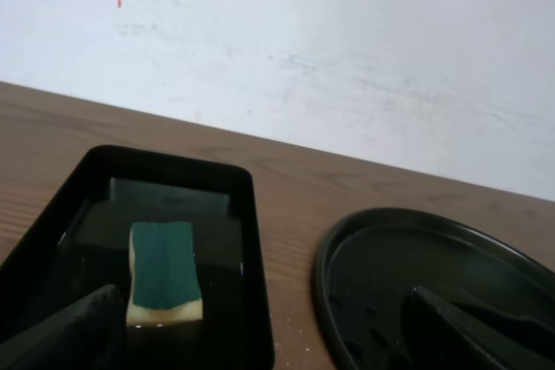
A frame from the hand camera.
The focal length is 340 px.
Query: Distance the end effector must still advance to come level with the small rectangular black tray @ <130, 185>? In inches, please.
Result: 11.3 inches
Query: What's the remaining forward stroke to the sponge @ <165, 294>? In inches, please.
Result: 4.6 inches
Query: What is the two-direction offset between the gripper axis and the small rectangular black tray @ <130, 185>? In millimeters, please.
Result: 160 millimeters to the left, 103 millimeters down
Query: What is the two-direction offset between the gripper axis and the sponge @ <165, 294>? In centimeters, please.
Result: 7.2 centimeters to the left, 11.0 centimeters down
